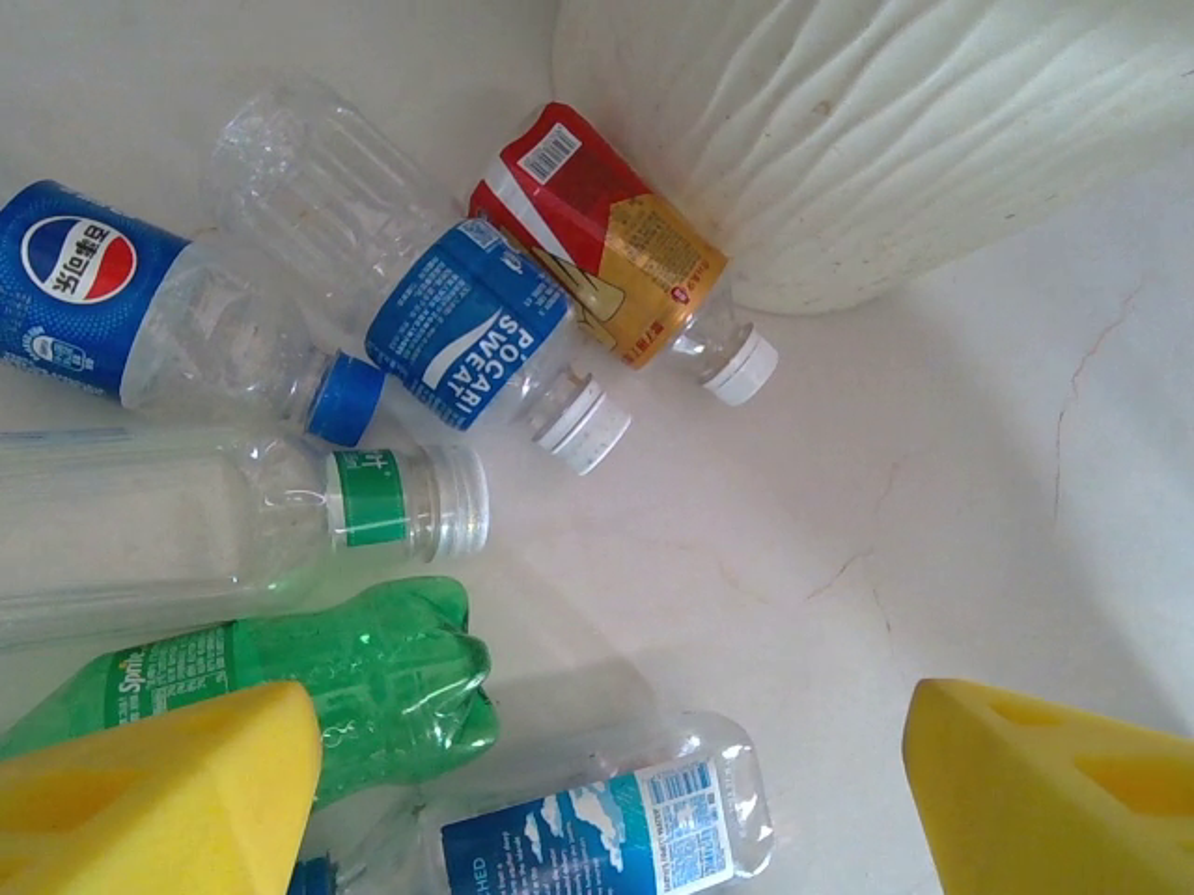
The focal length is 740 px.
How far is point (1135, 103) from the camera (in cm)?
18.2
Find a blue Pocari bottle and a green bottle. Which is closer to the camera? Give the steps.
Blue Pocari bottle: pixel (454, 312), depth ≈ 23.2 cm
Green bottle: pixel (392, 670), depth ≈ 21.1 cm
Compare the depths: 21.1 < 23.2
Closer: green bottle
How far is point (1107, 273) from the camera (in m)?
0.434
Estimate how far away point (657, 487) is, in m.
0.309
